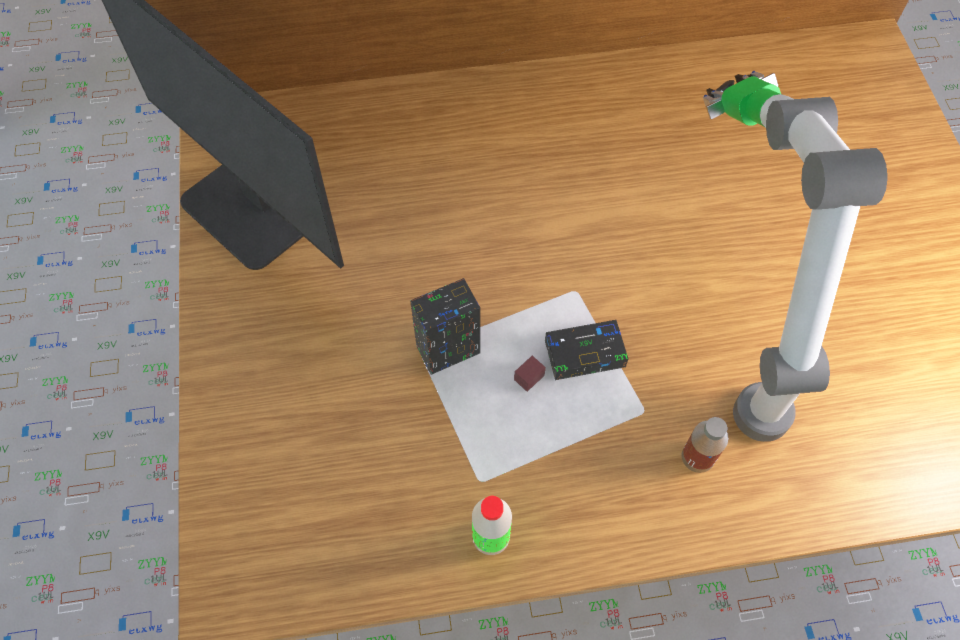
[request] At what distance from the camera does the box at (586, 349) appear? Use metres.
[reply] 1.43 meters
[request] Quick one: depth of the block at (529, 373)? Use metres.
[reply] 1.41 meters
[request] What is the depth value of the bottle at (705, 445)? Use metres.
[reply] 1.29 meters
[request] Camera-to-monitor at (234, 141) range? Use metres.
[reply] 1.39 meters
